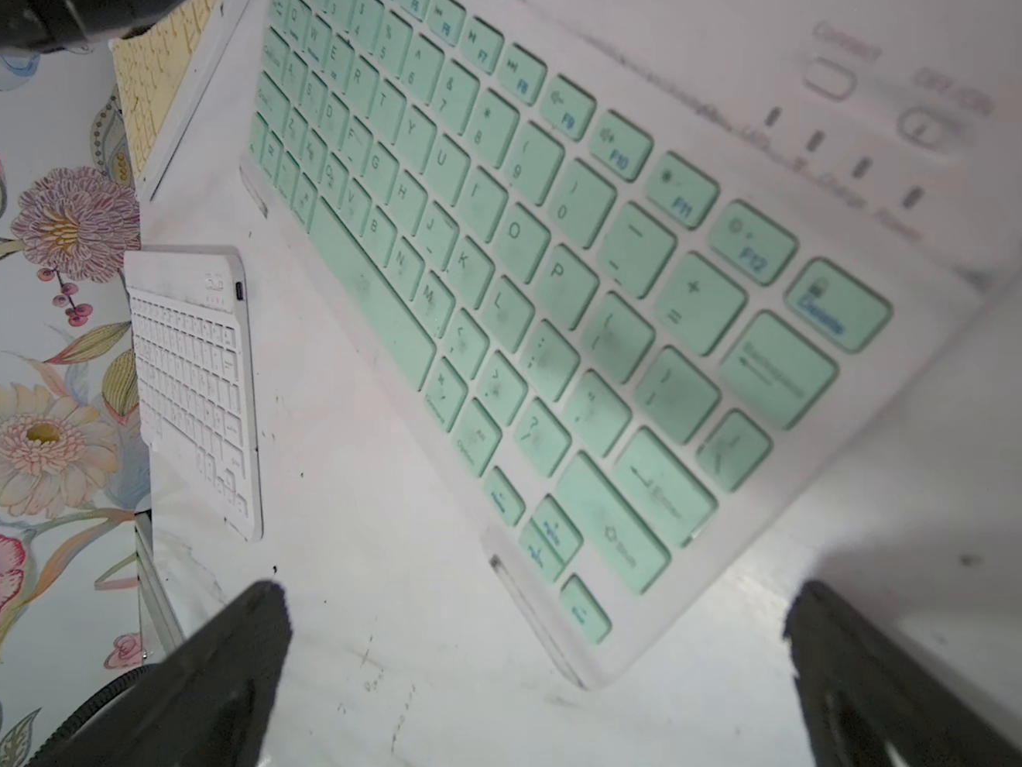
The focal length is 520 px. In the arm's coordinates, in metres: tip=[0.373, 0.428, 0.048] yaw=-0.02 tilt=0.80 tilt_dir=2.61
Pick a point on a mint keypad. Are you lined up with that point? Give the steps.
Mint keypad: at (516, 260)
Going straight down, the gripper lands at: (635, 546)
Offset right in the picture: about -0.035 m
Offset up in the picture: about 0.061 m
Picture right, in the arm's axes = (cos(yaw), sin(yaw)) = (cos(-0.02), sin(-0.02)) = (1.000, -0.020)
Picture up, in the arm's axes = (-sin(yaw), cos(yaw)) = (0.020, 1.000)
Move = offset right * picture right + offset up * picture up = -0.035 * (1.000, -0.020) + 0.061 * (0.020, 1.000) = (-0.034, 0.062) m
Target = tip + move = (0.373, 0.428) + (-0.034, 0.062) = (0.339, 0.490) m
Distance to move = sqrt((-0.034)^2 + 0.062^2) = 0.071 m
Lined up (within 0.02 m)? 0.071 >= 0.02, so no
